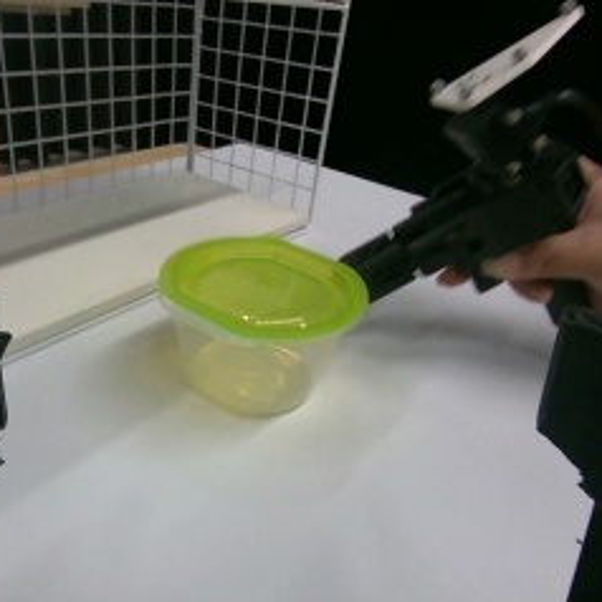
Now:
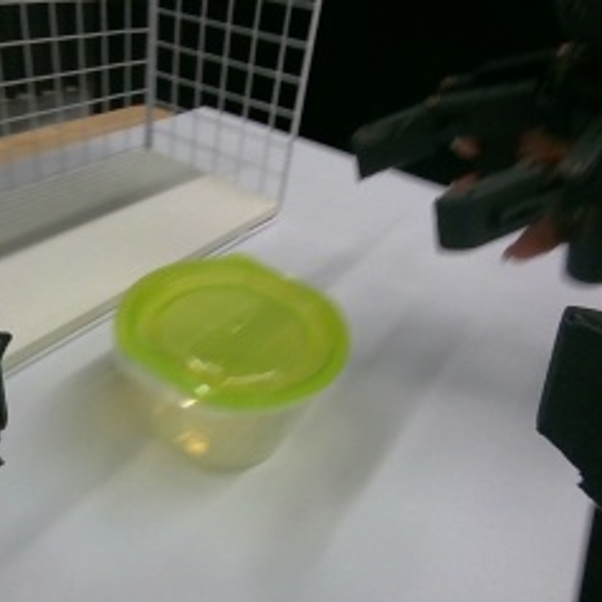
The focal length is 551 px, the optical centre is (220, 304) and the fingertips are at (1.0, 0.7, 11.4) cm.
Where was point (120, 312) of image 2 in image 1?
[163, 275]
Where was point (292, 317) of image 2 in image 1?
[315, 281]
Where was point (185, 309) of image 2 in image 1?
[221, 274]
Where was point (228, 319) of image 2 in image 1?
[259, 282]
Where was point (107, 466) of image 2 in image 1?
[144, 413]
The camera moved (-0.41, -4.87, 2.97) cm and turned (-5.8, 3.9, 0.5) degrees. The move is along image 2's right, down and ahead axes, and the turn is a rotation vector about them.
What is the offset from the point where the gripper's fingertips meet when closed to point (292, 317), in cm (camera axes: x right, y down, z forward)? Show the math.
In image 1: (315, 281)
Lens distortion: small
Corrected for the turn = (315, 281) rotated by (5.8, -3.9, -0.5) degrees = (277, 224)
Parallax in y = 224 - 317 = -93 px
Pixels from centre = 224 - 304 = -80 px
Depth = (focal length * move down - pixels from centre * move ahead) / parallax = (551 * (-4.87) - (-80) * 2.97) / (-93) = (-2683.37 - (-237.6)) / (-93) = -2445.77 / (-93) = 26.3 cm
Right of the camera = (x - centre x) * depth / focal length = (292 - 220) * 26.3 / 551 = 3.4 cm
Down from the camera = (y - centre y) * depth / focal length = (317 - 304) * 26.3 / 551 = 0.6 cm
From the fingertips = (right, down, depth) - fingertips = (3.4, 0.6, 26.3) - (1.0, 0.7, 11.4) = (2.4, -0.1, 14.9) cm
Between the fingers? no
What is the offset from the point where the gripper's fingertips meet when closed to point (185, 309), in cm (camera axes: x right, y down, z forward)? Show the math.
In image 1: (221, 274)
Lens distortion: small
Corrected for the turn = (221, 274) rotated by (5.8, -3.9, -0.5) degrees = (183, 218)
Parallax in y = 218 - 309 = -91 px
Pixels from centre = 218 - 304 = -86 px
Depth = (focal length * move down - pixels from centre * move ahead) / parallax = (551 * (-4.87) - (-86) * 2.97) / (-91) = (-2683.37 - (-255.42)) / (-91) = -2427.95 / (-91) = 26.7 cm
Right of the camera = (x - centre x) * depth / focal length = (185 - 220) * 26.7 / 551 = -1.7 cm
Down from the camera = (y - centre y) * depth / focal length = (309 - 304) * 26.7 / 551 = 0.2 cm
From the fingertips = (right, down, depth) - fingertips = (-1.7, 0.2, 26.7) - (1.0, 0.7, 11.4) = (-2.7, -0.5, 15.3) cm
Between the fingers? no
